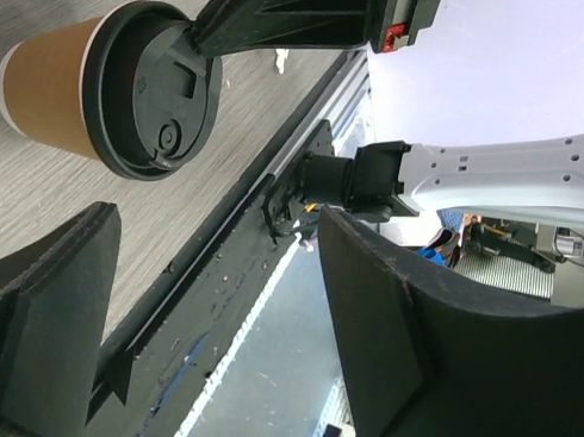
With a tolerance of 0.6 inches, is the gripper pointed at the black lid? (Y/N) N
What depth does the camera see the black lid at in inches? Around 8.2 inches
